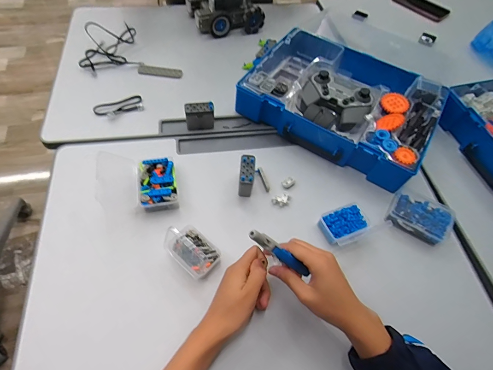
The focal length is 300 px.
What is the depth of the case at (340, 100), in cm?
62.6
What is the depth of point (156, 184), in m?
0.509
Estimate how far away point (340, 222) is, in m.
0.490
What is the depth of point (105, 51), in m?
0.689
